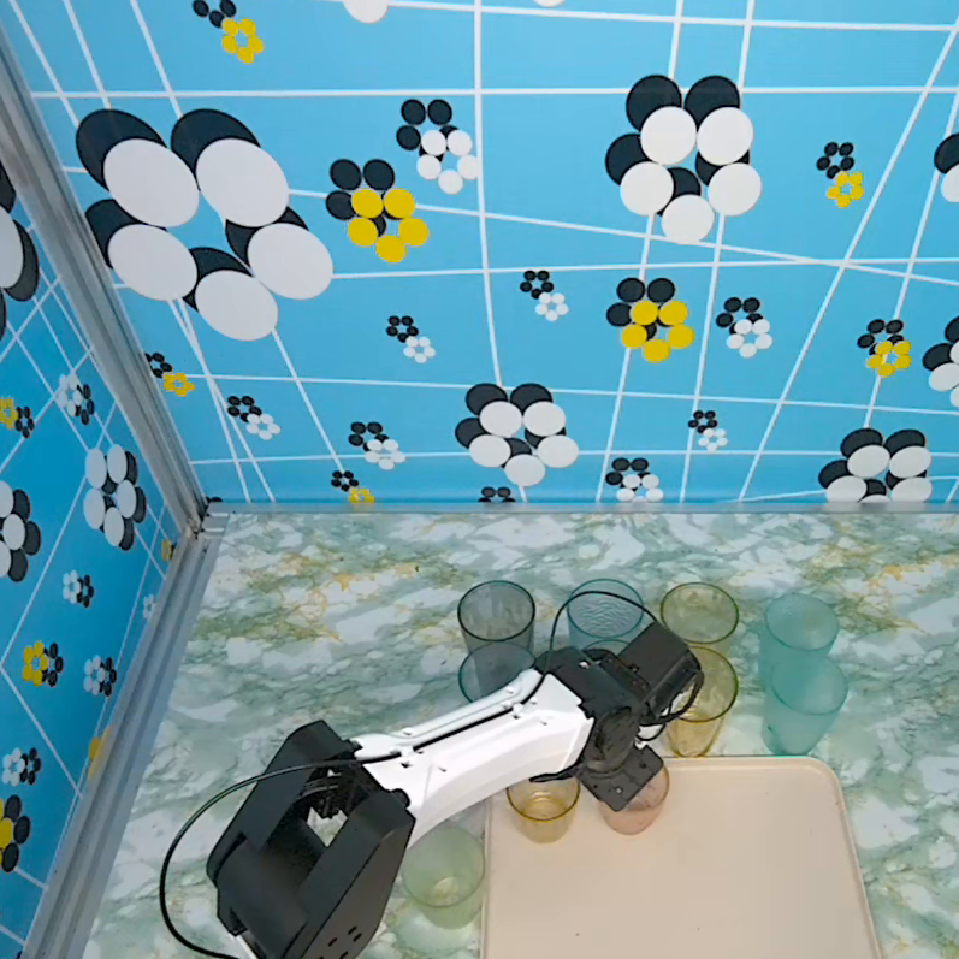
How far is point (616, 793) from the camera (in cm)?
80.8
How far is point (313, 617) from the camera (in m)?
1.120
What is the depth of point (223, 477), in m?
1.231
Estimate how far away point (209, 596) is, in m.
1.138
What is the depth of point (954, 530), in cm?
120.7
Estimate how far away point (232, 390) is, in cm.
112.4
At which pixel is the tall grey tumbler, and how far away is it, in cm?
(510, 611), 96.5 cm
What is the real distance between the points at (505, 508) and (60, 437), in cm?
55.6
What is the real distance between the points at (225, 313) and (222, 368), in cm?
8.5
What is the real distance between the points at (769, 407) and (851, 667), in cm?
34.9
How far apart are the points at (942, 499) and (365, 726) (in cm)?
85.7
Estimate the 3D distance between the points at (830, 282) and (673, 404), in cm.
24.1
